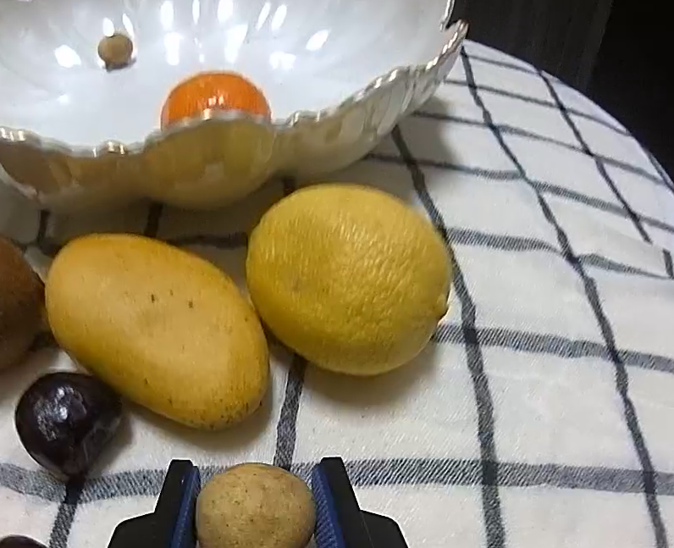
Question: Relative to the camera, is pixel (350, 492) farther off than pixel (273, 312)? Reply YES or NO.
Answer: NO.

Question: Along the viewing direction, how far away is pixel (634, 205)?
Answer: 0.254m.

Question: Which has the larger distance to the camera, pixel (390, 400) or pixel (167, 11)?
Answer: Pixel (167, 11).

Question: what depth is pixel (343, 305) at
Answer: 0.132m.

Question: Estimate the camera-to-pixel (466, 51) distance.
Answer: 0.367m.

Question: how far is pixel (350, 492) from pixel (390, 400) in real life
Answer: 0.060m.

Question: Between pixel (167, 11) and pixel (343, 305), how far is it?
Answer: 0.299m.

